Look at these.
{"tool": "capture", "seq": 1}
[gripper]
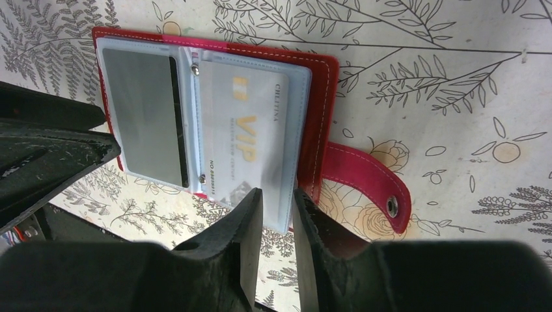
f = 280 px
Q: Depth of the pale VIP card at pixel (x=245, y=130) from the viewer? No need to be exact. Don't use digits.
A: One hundred fifty millimetres.
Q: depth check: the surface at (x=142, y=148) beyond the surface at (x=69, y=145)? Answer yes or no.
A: Yes.
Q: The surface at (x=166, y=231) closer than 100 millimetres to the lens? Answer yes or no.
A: No.
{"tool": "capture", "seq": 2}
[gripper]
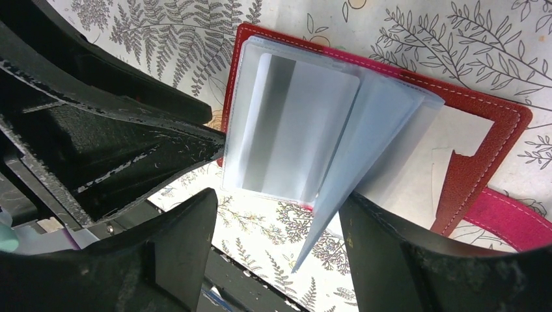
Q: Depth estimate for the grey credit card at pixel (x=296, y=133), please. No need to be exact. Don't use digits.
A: One hundred sixty-two millimetres.
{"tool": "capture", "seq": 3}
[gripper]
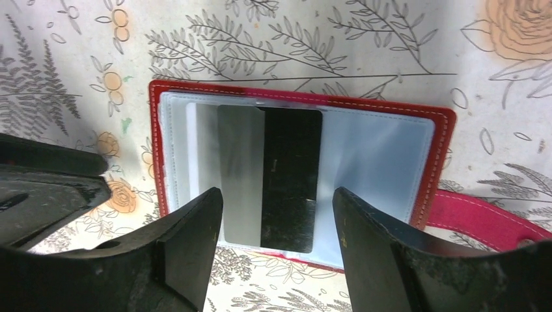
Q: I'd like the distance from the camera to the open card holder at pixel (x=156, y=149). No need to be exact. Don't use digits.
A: One hundred seventy-five millimetres.
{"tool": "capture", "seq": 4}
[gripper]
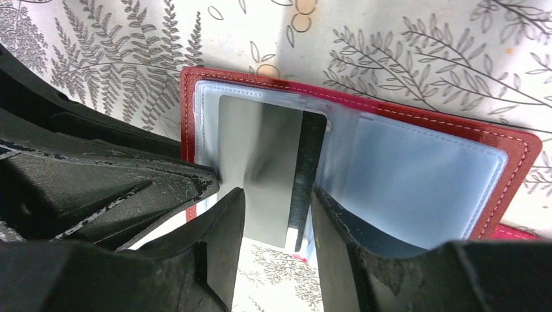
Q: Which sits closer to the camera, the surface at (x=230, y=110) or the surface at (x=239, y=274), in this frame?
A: The surface at (x=230, y=110).
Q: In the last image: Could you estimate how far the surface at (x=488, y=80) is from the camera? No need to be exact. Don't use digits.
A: One hundred four millimetres.
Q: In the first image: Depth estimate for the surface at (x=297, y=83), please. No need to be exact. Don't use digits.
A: One hundred twenty-six millimetres.
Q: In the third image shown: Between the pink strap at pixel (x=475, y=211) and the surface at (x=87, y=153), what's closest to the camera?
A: The pink strap at pixel (x=475, y=211).
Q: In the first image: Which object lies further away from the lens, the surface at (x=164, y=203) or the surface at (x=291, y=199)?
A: The surface at (x=164, y=203).
